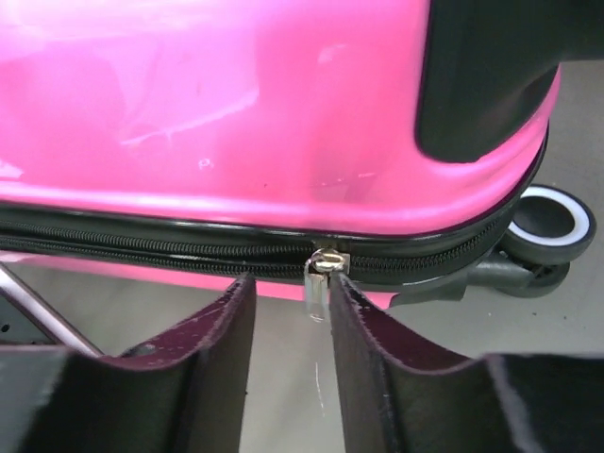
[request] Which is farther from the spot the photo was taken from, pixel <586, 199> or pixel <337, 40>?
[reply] pixel <586, 199>
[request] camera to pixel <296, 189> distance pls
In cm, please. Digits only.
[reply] 12.6
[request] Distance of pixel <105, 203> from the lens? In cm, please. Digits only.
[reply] 15.1
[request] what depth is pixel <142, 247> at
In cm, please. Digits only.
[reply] 16.4
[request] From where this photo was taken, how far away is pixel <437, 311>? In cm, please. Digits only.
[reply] 24.5
